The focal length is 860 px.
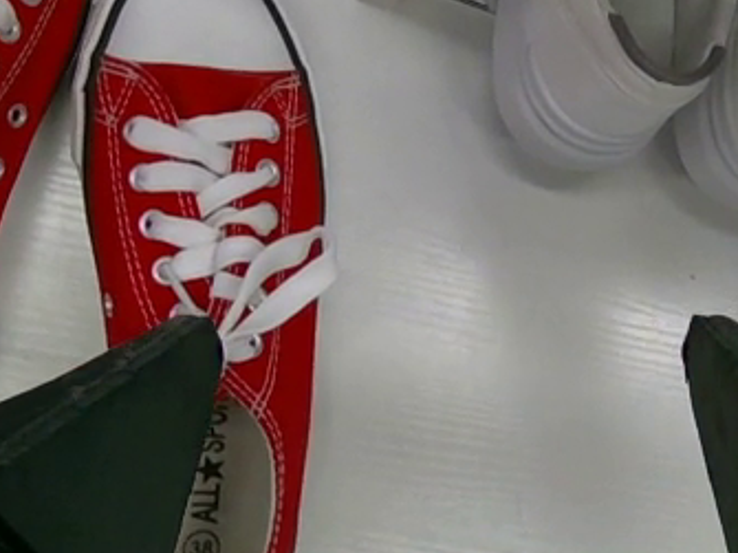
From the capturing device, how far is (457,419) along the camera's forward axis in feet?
1.209

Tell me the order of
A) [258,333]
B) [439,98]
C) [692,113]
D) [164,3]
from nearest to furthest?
[258,333] → [164,3] → [692,113] → [439,98]

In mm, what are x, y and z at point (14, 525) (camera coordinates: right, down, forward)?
(-35, 25, 93)

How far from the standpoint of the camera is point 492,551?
1.216 feet

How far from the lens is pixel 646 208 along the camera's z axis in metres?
0.387

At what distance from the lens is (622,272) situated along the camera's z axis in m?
0.384

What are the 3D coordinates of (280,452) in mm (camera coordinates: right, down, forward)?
(-28, 58, 293)

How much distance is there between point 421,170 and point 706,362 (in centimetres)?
24.1

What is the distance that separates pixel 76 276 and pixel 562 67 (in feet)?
0.647

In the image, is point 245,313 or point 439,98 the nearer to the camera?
point 245,313

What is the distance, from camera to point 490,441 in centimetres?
37.1

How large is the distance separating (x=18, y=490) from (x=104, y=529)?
22mm

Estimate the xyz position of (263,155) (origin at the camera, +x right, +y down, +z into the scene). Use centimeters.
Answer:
(-3.6, -4.3, 31.0)

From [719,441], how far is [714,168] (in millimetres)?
236

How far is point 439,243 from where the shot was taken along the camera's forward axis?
368 mm

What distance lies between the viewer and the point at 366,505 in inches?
14.20

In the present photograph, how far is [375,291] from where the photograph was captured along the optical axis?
36.3cm

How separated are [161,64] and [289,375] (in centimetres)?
11.4

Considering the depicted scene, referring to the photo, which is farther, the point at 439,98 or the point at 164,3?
the point at 439,98

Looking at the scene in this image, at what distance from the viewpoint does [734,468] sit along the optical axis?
12.1cm

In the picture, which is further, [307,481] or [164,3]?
[307,481]

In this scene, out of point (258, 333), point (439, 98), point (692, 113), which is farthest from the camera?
point (439, 98)

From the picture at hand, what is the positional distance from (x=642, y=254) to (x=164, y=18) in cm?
22.7
